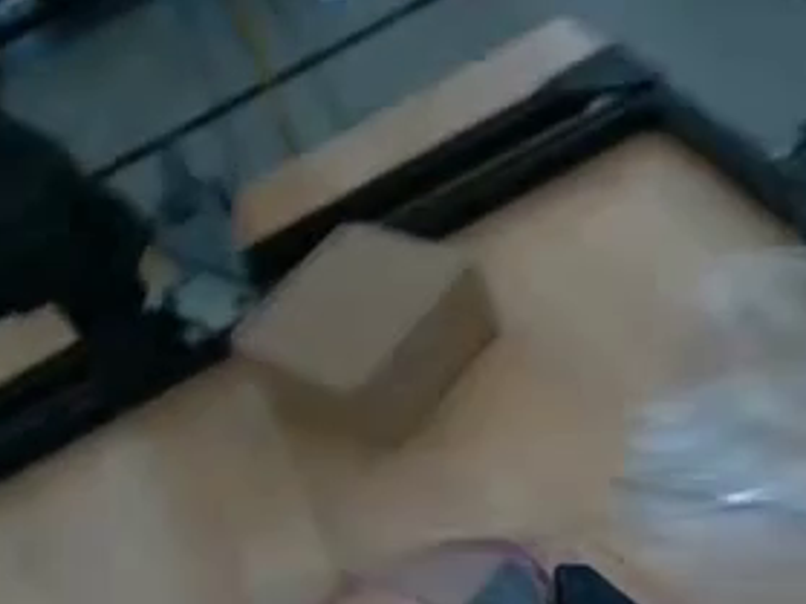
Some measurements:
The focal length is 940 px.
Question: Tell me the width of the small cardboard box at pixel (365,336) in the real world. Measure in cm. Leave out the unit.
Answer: 13.2

